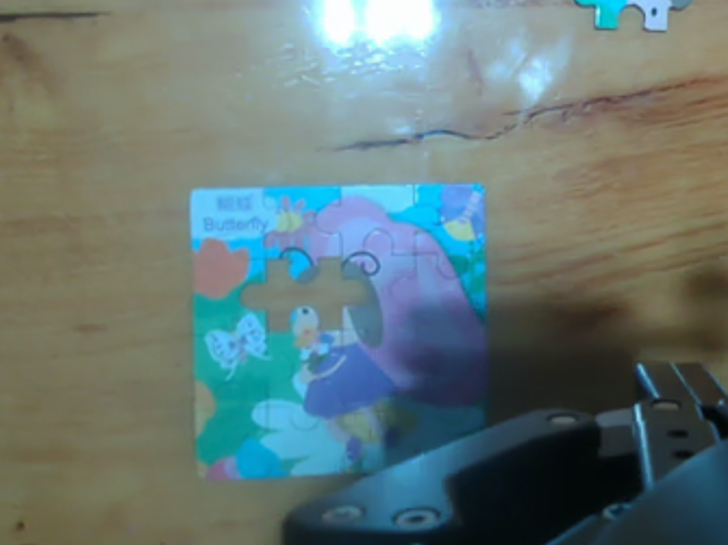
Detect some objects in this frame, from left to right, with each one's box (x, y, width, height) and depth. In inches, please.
1. butterfly jigsaw puzzle: [189, 185, 300, 295]; 16.2 in
2. small jigsaw puzzle piece: [263, 187, 76, 67]; 16.0 in
3. small jigsaw puzzle piece: [341, 185, 76, 30]; 16.2 in
4. small jigsaw puzzle piece: [361, 228, 56, 50]; 16.3 in
5. small jigsaw puzzle piece: [441, 185, 44, 58]; 16.4 in

